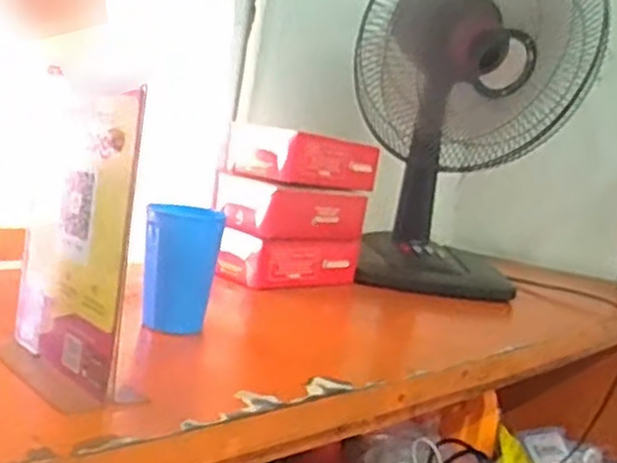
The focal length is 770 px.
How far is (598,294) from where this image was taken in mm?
1161

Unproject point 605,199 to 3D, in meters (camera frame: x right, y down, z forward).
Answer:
(0.467, -0.050, 1.262)

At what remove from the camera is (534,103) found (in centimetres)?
110.1

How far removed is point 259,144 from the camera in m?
0.925

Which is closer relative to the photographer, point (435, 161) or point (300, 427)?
point (300, 427)

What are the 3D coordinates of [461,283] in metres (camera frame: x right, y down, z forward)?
(0.215, 0.073, 1.117)

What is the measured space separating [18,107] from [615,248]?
1.929 metres

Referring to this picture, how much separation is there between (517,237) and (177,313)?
915 mm

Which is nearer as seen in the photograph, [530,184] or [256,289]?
[256,289]

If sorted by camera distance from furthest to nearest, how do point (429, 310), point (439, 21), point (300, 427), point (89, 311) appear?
point (429, 310) → point (439, 21) → point (300, 427) → point (89, 311)

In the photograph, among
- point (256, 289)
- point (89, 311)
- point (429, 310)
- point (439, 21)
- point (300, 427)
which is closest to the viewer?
point (89, 311)

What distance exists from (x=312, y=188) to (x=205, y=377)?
26.0 cm

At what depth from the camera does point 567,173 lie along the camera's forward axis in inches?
51.61

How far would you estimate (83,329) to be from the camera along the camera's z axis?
52.0 centimetres

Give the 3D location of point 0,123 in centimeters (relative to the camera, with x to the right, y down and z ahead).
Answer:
(-102.4, -36.0, 249.1)

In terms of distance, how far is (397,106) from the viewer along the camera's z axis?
3.497 feet

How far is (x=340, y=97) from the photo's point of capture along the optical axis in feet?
3.835

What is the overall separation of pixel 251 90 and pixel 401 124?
0.222 metres

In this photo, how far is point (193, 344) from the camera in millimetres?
705

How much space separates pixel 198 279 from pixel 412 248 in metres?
0.518

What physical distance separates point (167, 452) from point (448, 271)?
0.711 m

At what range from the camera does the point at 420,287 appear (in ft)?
3.769

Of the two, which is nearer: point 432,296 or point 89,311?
point 89,311
